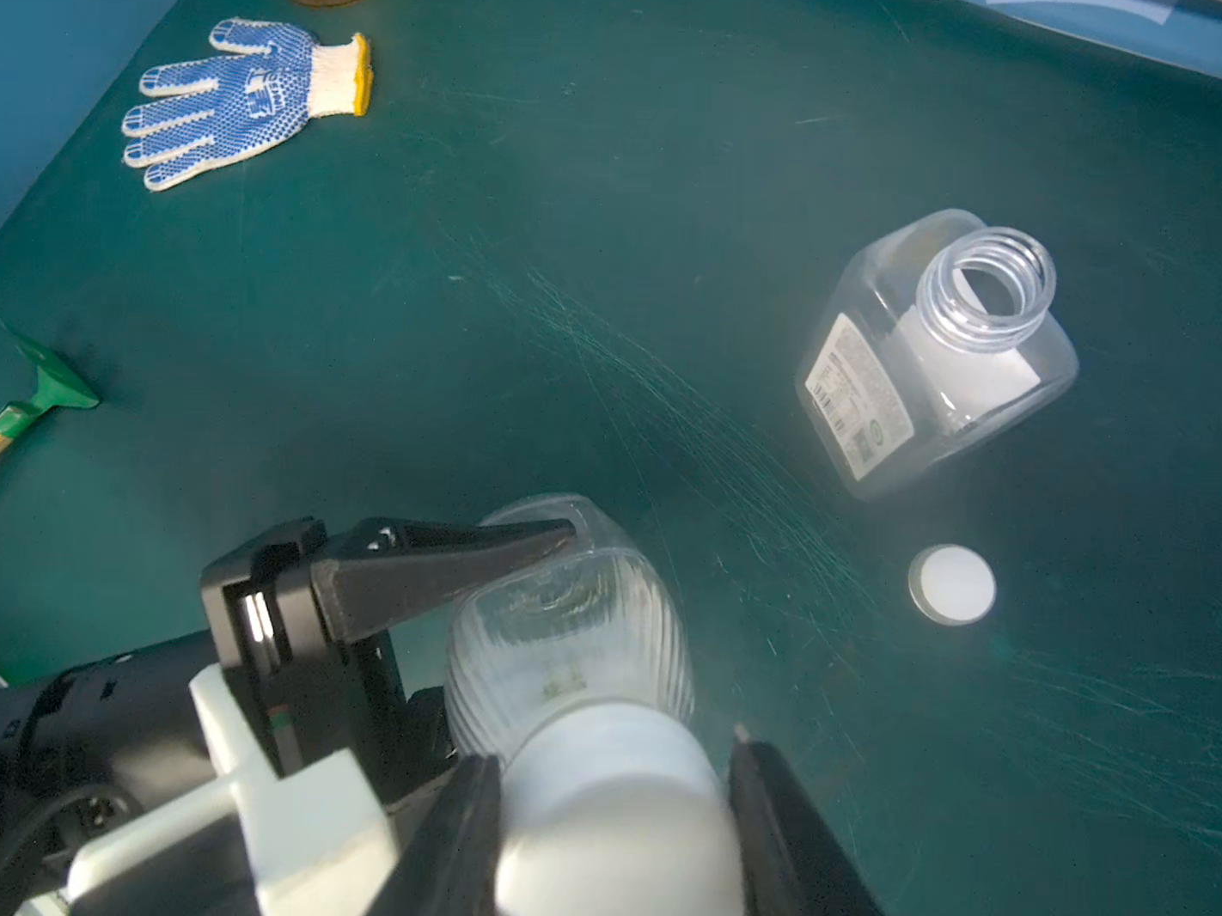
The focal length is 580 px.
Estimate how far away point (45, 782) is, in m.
0.158
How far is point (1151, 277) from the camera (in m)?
0.350
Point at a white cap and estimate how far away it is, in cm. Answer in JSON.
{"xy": [953, 584], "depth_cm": 31.3}
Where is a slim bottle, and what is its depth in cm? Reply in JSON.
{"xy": [942, 351], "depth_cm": 21.1}
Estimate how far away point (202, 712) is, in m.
0.140
